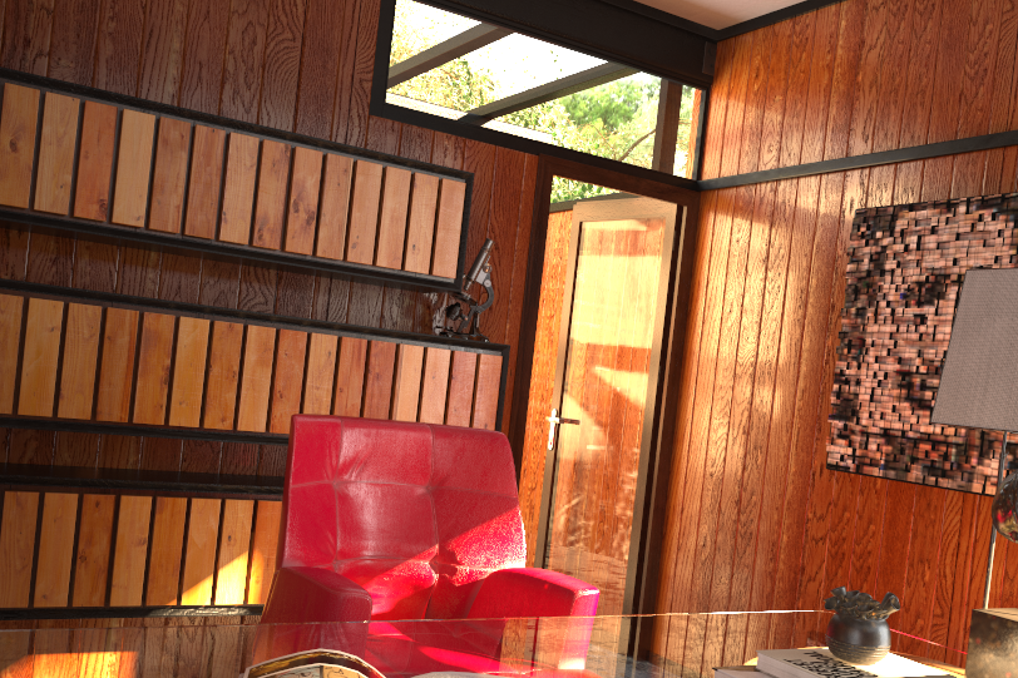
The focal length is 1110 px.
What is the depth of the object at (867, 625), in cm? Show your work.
Opposite edges: (861, 592), (861, 665)
True size: about 11.6 cm
Size in the image = 665 - 592 = 73 px
Depth = focal length * true size / size in the image = 1110 * 11.6 / 73 = 176.4 cm
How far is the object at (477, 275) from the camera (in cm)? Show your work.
Opposite edges: (487, 238), (467, 338)
True size: about 34.5 cm
Size in the image = sqrt((487 - 467)^2 + (338 - 238)^2) = 102 px
Depth = focal length * true size / size in the image = 1110 * 34.5 / 102 = 375.4 cm
